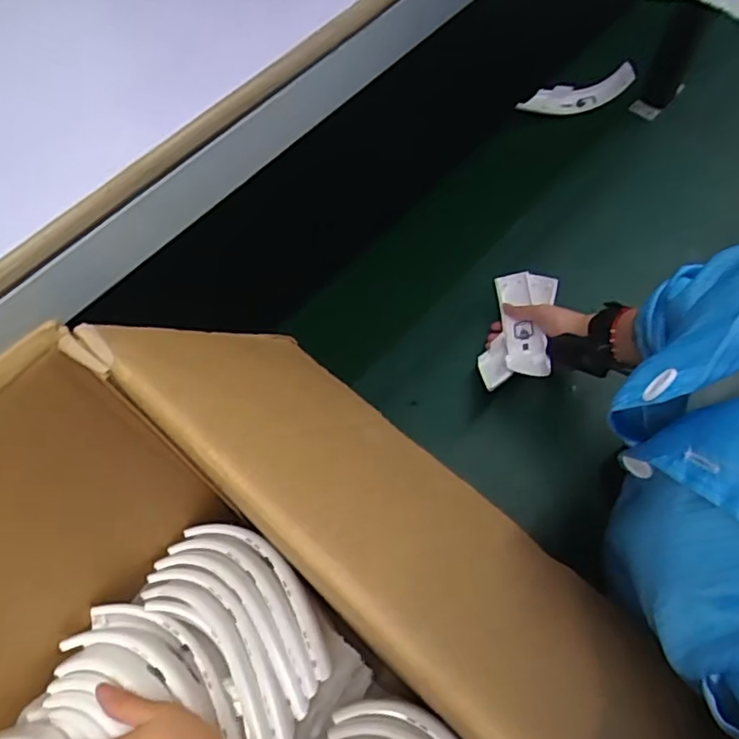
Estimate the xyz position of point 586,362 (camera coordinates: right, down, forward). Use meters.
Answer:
(0.222, -0.007, 0.621)

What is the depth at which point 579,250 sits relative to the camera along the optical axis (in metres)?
0.871

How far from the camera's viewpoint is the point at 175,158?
332 millimetres

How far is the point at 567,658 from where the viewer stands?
292 mm

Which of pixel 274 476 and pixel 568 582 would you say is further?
pixel 568 582

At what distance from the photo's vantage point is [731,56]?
3.212 ft

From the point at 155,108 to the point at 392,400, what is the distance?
1.290 feet

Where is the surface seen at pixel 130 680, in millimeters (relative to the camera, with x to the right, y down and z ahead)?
(-181, 235, 459)

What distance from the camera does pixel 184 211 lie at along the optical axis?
36.2cm

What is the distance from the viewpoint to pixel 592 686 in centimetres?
28.5

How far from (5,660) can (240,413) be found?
32.4 cm

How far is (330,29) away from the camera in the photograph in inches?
14.36

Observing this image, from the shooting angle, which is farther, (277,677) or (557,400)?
(557,400)

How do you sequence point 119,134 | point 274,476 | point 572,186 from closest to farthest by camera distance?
1. point 274,476
2. point 119,134
3. point 572,186

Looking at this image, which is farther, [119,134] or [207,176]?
[119,134]

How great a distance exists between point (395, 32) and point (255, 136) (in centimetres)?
13.2

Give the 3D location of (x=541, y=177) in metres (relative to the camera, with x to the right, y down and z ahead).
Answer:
(0.257, -0.288, 0.910)

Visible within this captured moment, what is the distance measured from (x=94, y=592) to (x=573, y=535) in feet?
1.546

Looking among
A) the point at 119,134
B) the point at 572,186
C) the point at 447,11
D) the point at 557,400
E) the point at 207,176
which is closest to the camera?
the point at 207,176

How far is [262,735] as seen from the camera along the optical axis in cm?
44.3

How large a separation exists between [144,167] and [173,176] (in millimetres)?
20

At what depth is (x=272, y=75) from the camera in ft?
1.151
